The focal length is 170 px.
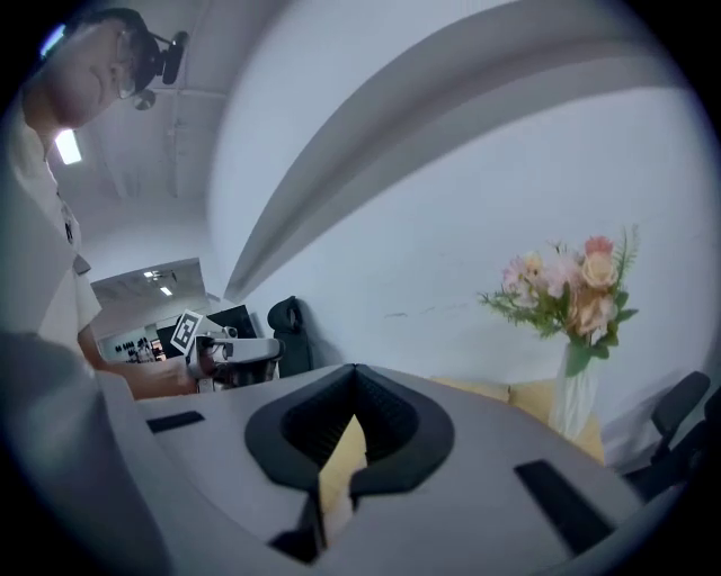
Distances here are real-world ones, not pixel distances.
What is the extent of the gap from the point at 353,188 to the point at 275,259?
2.260ft

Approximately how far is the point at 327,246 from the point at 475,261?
500 millimetres

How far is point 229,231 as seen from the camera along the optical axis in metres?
1.014

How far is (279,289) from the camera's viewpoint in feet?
3.323

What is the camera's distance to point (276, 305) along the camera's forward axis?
864 mm

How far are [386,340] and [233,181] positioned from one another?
1.196m

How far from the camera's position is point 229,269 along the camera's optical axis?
1.250 meters

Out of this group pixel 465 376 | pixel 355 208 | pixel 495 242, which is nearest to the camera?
pixel 495 242

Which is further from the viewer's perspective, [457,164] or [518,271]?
[457,164]

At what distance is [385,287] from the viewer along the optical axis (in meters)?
0.517

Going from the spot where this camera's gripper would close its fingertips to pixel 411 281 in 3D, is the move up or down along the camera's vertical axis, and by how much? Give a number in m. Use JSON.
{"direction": "up", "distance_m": 0.061}

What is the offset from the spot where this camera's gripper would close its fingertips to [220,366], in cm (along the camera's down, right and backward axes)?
(6.4, -19.4, -8.3)

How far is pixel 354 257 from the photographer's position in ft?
1.856

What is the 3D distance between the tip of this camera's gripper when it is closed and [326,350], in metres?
0.793

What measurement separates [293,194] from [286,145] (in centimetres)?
17.8

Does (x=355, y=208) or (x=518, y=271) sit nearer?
(x=518, y=271)

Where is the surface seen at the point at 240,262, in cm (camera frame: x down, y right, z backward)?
(-15.4, -83.8, -104.0)

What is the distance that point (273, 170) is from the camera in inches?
18.57

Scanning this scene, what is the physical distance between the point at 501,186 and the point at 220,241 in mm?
1983

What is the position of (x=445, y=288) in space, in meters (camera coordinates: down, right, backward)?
(0.010, 0.213, -0.402)

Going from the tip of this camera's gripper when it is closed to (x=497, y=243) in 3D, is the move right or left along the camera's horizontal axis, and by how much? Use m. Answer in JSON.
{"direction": "right", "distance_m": 0.301}

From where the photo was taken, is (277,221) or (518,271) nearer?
(518,271)

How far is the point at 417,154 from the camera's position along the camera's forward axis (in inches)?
13.93

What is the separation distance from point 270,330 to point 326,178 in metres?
1.291

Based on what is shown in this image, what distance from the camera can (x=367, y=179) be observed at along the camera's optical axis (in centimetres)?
45.9

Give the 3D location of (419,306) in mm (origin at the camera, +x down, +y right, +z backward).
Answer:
(61, 164, -459)

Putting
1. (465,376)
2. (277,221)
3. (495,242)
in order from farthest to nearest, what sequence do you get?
(277,221)
(465,376)
(495,242)
